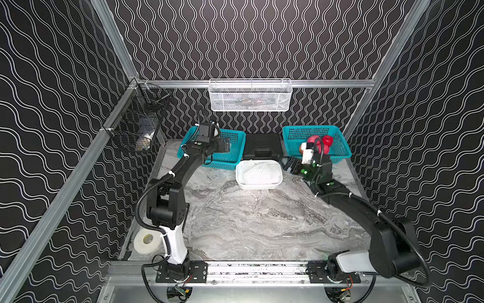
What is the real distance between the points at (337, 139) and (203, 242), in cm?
94.5
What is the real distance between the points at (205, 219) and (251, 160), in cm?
38.3
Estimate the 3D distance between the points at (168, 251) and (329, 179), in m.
0.59
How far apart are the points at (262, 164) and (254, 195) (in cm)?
16.7
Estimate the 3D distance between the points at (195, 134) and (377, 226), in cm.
63.4
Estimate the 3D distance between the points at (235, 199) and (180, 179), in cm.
47.4
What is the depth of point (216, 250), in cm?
81.6
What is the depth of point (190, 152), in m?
0.62
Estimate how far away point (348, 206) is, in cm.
55.5
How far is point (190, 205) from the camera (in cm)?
94.6
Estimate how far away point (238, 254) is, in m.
0.81
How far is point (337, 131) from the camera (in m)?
1.15
